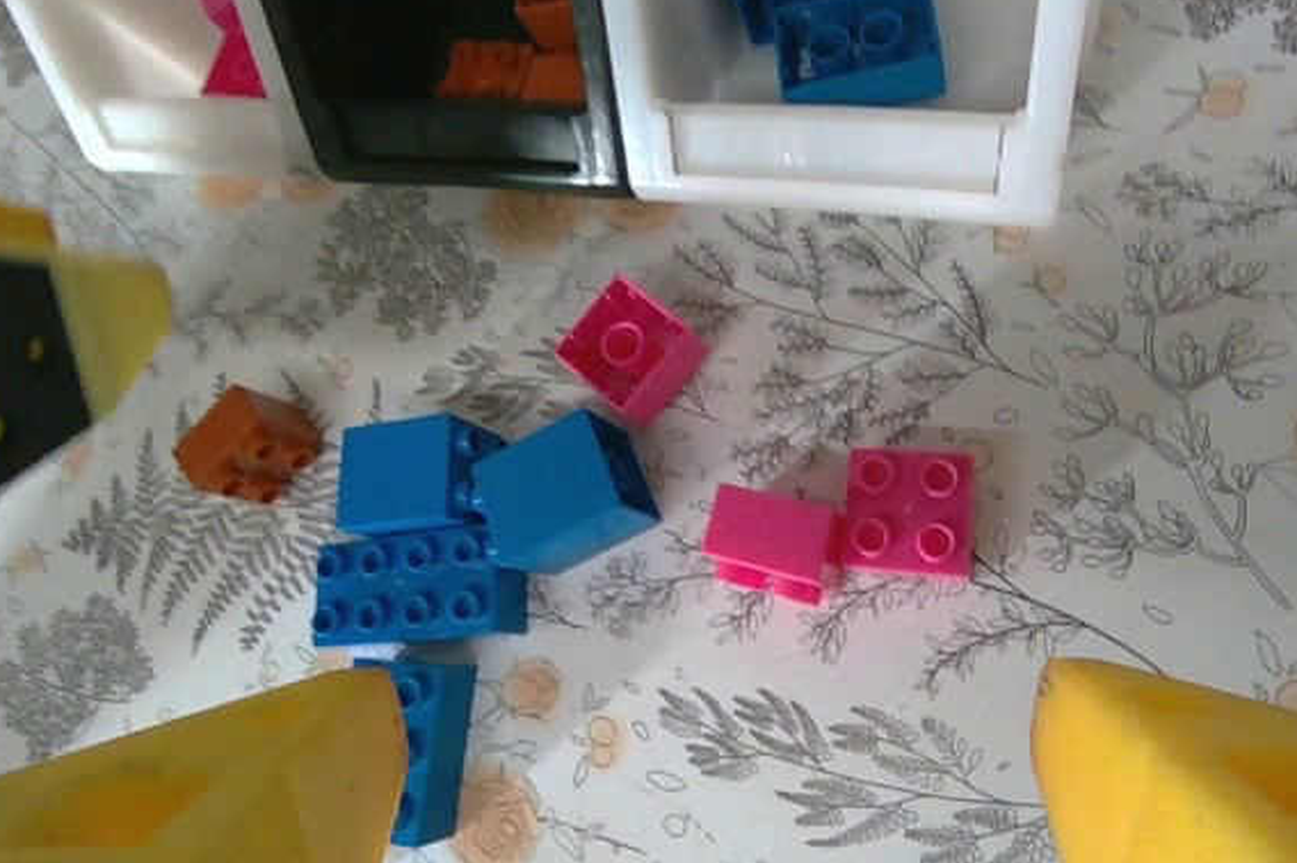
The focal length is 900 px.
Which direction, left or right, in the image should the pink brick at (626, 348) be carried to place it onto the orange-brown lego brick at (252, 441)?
left

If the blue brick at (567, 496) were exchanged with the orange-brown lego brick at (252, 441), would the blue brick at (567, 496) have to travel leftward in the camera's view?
yes

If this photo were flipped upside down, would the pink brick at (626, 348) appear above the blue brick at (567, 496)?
no

